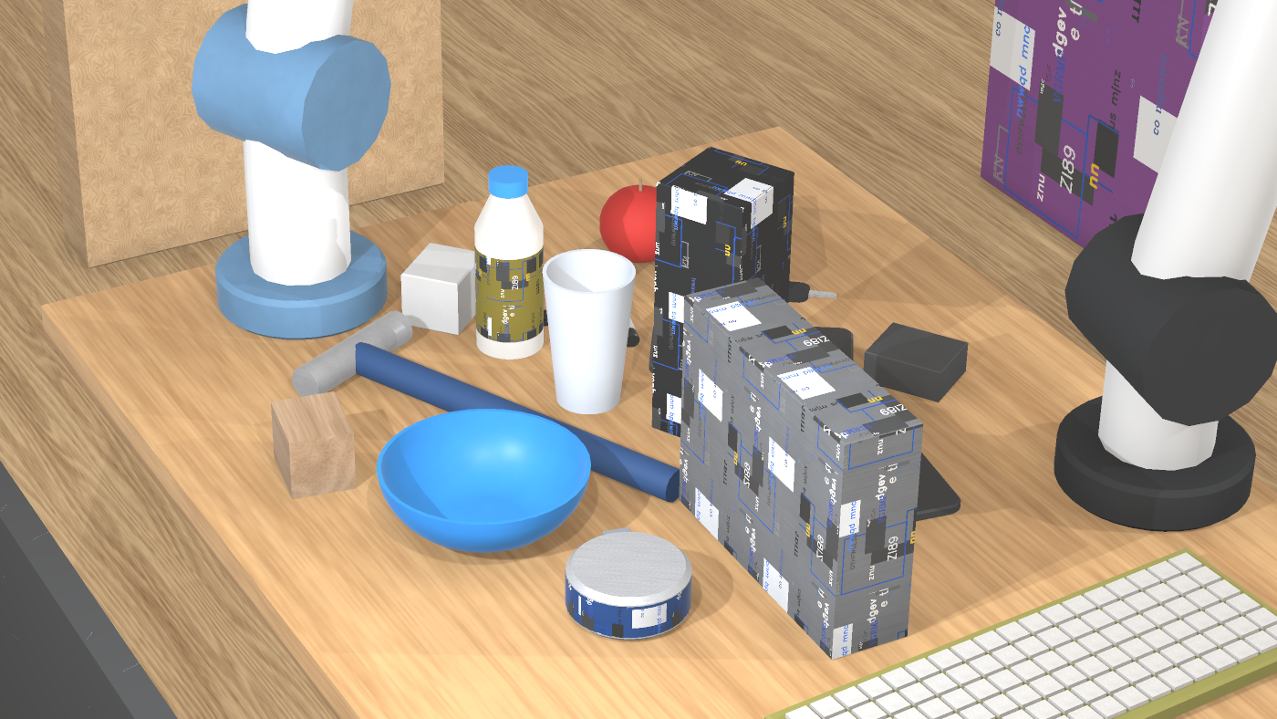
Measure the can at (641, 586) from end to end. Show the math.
True size ~ 8.3 cm
Opposite edges: (565, 586), (690, 586)
Size in the image = 690 - 565 = 125 px
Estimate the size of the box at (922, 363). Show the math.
True size ~ 7.5 cm
Opposite edges: (867, 349), (962, 374)
Size in the image = sqrt((962 - 867)**2 + (374 - 349)**2) = 98 px
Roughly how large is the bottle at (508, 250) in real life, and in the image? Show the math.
True size ~ 15.4 cm
Opposite edges: (508, 165), (508, 359)
Size in the image = 359 - 165 = 194 px
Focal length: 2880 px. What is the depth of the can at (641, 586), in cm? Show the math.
Distance from the camera = focal length * true size / size in the image = 2880 * 8.3 / 125 = 191.2 cm
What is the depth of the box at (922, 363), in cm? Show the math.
Distance from the camera = focal length * true size / size in the image = 2880 * 7.5 / 98 = 220.4 cm
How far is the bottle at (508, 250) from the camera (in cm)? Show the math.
Distance from the camera = focal length * true size / size in the image = 2880 * 15.4 / 194 = 228.6 cm
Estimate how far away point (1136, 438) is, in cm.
203.6
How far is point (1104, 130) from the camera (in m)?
3.991
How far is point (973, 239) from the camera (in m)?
4.128
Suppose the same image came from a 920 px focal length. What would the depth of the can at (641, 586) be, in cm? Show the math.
Distance from the camera = focal length * true size / size in the image = 920 * 8.3 / 125 = 61.1 cm
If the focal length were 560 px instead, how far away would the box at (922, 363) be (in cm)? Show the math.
Distance from the camera = focal length * true size / size in the image = 560 * 7.5 / 98 = 42.9 cm
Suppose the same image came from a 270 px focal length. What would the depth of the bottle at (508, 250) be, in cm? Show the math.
Distance from the camera = focal length * true size / size in the image = 270 * 15.4 / 194 = 21.4 cm
